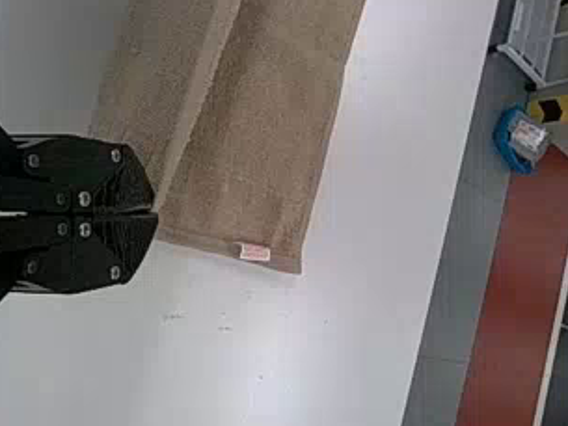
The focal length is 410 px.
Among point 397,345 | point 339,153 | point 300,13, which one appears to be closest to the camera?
point 300,13

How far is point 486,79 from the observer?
1926 millimetres

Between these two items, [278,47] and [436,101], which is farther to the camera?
[436,101]

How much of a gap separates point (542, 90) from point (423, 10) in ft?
6.729

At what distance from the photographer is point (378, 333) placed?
1.505ft

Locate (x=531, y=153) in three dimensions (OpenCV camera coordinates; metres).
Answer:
(1.216, -0.293, 1.951)

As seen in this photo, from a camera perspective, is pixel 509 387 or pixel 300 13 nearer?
pixel 300 13

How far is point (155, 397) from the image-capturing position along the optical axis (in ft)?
1.067

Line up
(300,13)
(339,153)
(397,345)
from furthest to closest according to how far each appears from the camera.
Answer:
(397,345) > (339,153) > (300,13)

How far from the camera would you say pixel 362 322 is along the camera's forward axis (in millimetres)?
443

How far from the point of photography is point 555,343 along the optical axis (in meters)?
2.481

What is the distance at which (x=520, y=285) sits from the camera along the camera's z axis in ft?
7.215

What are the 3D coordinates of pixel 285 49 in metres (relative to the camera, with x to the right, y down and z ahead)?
(0.002, -0.146, 0.358)

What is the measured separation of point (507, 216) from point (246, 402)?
6.898 ft

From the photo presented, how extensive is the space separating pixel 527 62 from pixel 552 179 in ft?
2.436

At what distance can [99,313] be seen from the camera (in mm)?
300

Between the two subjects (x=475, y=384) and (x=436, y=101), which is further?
(x=475, y=384)

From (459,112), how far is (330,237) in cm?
25.7

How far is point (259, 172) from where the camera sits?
0.355 metres

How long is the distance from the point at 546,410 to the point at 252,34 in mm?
3041

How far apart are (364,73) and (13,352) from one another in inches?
15.35

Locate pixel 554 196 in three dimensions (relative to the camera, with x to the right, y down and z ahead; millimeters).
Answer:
(1607, -100, 2361)

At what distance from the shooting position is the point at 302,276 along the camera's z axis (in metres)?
0.397
